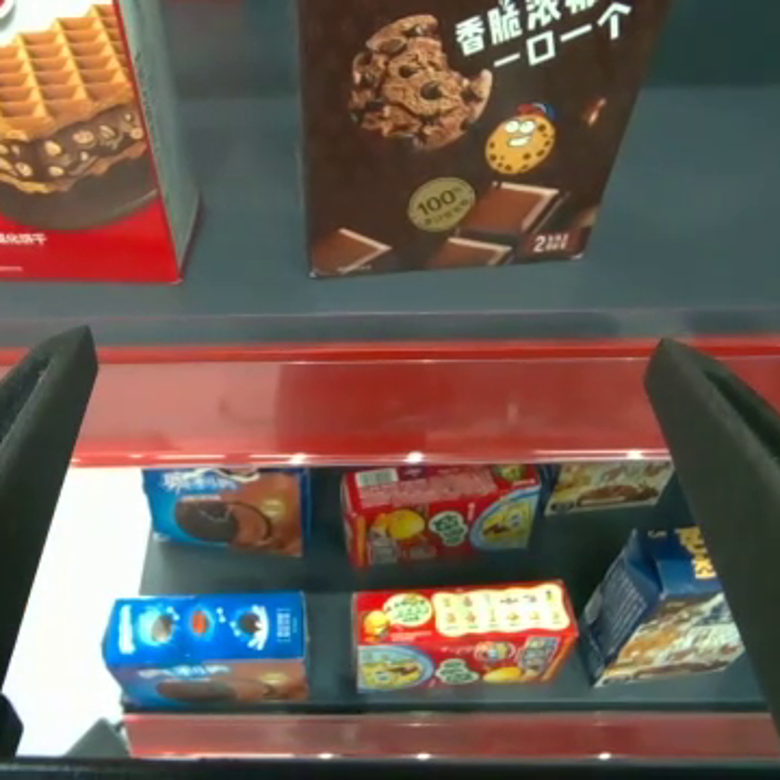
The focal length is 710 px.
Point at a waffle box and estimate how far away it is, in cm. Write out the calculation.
Location: (490, 635)
Edge pixels: (356, 643), (575, 630)
Size in the image = √((575 − 356)² + (643 − 630)²) = 219 px
Physical size ≈ 13.6 cm
Depth = focal length × physical size / size in the image = 710 × 13.6 / 219 = 44.1 cm
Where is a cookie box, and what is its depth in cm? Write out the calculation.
Location: (196, 648)
Edge pixels: (104, 654), (303, 646)
Size in the image = √((303 − 104)² + (654 − 646)²) = 199 px
Physical size ≈ 12.5 cm
Depth = focal length × physical size / size in the image = 710 × 12.5 / 199 = 44.6 cm
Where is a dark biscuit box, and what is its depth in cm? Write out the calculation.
Location: (471, 94)
Edge pixels: (304, 138), (620, 138)
Size in the image = 620 − 304 = 316 px
Physical size ≈ 8.1 cm
Depth = focal length × physical size / size in the image = 710 × 8.1 / 316 = 18.2 cm
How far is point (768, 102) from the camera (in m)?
0.268
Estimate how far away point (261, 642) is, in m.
0.439
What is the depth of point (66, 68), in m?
0.170
